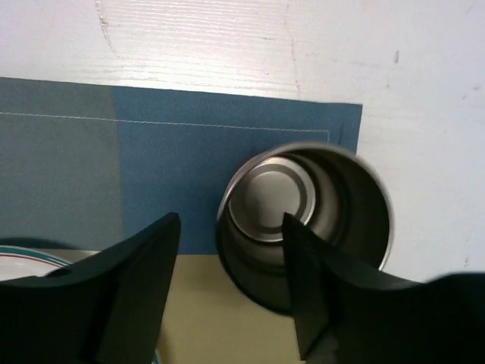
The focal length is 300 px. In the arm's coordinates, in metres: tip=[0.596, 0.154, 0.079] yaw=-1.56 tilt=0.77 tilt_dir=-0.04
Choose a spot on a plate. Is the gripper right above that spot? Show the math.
Plate: pixel (19, 262)
Where the gripper would land: (229, 201)
Gap right in the image ≈ -0.137 m
Gap up in the image ≈ -0.040 m
Image right, in the arm's axes = (cos(yaw), sin(yaw)) = (cos(-1.56), sin(-1.56)) = (0.011, -1.000)
Image up, in the arm's axes = (-sin(yaw), cos(yaw)) = (1.000, 0.011)
Move = gap right × image right + gap up × image up = -0.137 × (0.011, -1.000) + (-0.040) × (1.000, 0.011) = (-0.042, 0.137) m
Goal = tip + move = (0.596, 0.154) + (-0.042, 0.137) = (0.554, 0.291) m
Distance to move = √((-0.042)² + 0.137²) = 0.143 m
Lined up (within 0.02 m)? 0.143 ≥ 0.02, so no
